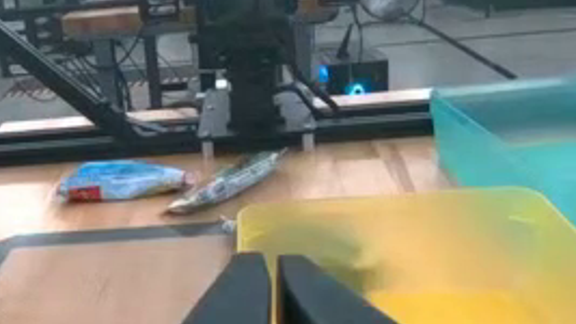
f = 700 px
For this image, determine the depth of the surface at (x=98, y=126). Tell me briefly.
The surface at (x=98, y=126) sits about 76.8 centimetres away.
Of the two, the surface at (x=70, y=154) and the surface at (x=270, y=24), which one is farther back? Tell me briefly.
I think the surface at (x=70, y=154).
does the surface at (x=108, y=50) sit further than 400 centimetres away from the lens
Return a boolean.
False
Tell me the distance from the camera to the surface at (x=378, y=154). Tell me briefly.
It's roughly 72.9 centimetres from the lens.
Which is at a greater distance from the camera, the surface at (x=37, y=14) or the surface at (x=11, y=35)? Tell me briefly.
It would be the surface at (x=37, y=14).
